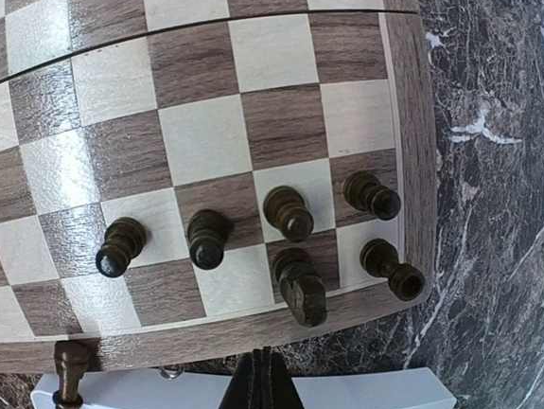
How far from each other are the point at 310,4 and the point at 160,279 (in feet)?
0.413

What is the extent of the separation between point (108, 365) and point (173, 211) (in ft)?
0.295

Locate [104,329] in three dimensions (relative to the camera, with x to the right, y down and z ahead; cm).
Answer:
(-7.7, 5.8, 12.8)

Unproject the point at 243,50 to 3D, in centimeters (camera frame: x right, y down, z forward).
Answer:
(-1.0, -5.6, 10.9)

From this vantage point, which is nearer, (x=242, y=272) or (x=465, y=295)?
(x=242, y=272)

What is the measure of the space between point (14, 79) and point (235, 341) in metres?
0.149

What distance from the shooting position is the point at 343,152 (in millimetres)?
126

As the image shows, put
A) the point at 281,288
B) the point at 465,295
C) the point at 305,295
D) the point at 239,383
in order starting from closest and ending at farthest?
the point at 239,383 < the point at 305,295 < the point at 281,288 < the point at 465,295

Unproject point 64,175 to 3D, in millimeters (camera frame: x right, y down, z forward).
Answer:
(-81, -11, 108)

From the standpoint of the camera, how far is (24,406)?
0.520 ft

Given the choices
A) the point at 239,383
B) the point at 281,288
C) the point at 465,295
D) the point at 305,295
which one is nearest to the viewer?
the point at 239,383

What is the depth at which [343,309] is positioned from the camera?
5.77 inches

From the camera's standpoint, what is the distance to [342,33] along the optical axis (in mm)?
114

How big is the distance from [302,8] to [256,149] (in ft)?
0.190

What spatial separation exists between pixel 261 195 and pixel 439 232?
11.8cm

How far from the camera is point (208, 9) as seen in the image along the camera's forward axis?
10.3cm

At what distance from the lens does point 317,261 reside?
0.449 feet

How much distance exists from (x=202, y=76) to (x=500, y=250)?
8.76 inches

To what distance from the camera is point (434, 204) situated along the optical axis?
141 millimetres

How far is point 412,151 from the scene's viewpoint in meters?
0.132

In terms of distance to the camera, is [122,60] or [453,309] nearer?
[122,60]

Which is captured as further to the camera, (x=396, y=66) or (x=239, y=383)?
(x=396, y=66)

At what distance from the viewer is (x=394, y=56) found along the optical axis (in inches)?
4.70
